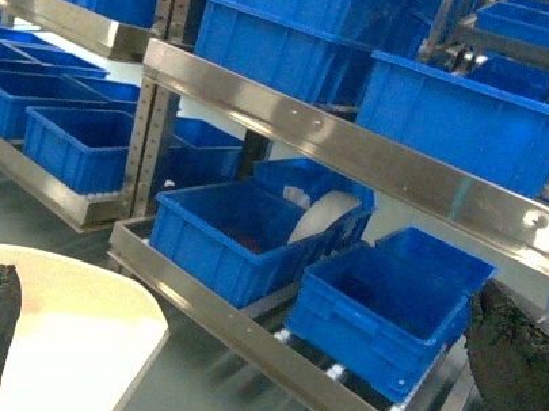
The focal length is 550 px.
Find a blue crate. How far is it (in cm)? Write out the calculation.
Position in the image: (507, 137)
Endpoints: (452, 165), (479, 83)
Size in the image = √((479 − 452)² + (165 − 83)²) = 86 px
Real size ≈ 15.4 cm
Distance = focal length × real size ÷ size in the image = 550 × 15.4 ÷ 86 = 98.5 cm
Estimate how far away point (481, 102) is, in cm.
93.4
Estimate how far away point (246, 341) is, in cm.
129.7
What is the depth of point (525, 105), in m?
0.877
